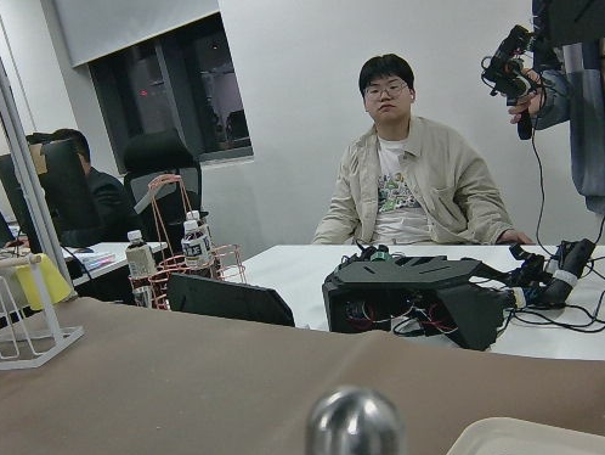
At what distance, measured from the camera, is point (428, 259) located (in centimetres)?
97.5

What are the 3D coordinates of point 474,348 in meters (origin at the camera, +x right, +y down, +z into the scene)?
(0.264, 0.186, 0.858)

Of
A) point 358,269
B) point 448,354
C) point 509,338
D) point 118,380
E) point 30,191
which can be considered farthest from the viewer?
point 30,191

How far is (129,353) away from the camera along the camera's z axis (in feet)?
2.958

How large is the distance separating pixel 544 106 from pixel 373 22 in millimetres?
1432

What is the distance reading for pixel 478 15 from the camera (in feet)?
7.741

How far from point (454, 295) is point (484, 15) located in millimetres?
1869

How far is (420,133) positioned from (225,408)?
1.591m

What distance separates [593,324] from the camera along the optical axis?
35.06 inches

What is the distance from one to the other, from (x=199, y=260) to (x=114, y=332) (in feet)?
1.095

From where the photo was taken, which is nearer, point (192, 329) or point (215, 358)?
point (215, 358)

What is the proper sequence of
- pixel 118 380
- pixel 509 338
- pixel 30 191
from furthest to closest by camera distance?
pixel 30 191
pixel 509 338
pixel 118 380

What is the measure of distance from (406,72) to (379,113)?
18.7 centimetres

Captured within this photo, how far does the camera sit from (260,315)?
3.115ft

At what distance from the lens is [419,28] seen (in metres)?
2.529

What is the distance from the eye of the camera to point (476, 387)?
59.9cm

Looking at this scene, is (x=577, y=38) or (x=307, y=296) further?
(x=307, y=296)

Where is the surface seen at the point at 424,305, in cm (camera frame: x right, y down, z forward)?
(20.6, 13.2, 94.4)

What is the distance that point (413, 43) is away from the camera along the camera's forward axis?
8.418ft

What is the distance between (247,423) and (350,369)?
0.483 ft

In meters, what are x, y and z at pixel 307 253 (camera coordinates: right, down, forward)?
(0.016, 0.077, 1.650)

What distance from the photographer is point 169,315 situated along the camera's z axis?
1039 mm

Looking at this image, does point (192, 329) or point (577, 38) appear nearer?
point (192, 329)
